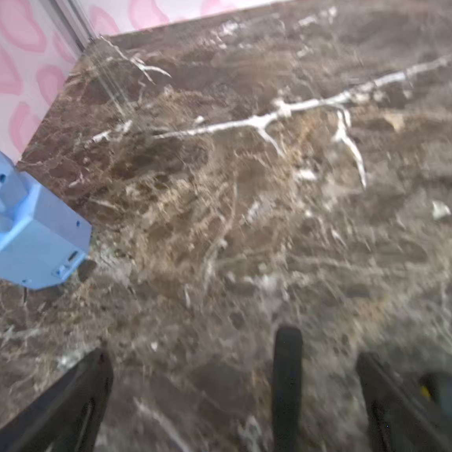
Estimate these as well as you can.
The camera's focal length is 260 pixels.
(1) What's the forward offset of the files seen at (287,372) from the fingertips along the tool axis? Reply in plain English.
Solution: Approx. 0.026 m.
(2) If the gripper were to line up with the files seen at (287,372), would it shift left or right? Reply in plain English.
Solution: Right, that's it.
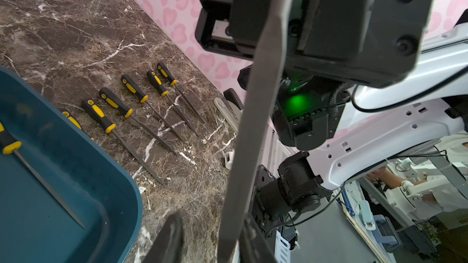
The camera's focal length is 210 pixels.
(3) What's the forward offset of the box seen at (124,188) from the fingertips along the tool axis? Reply in plain English.
Solution: Approx. 0.117 m.
(4) If the gripper were to line up with the box seen at (124,188), would it shift left or right? Reply in plain English.
Solution: Left, that's it.
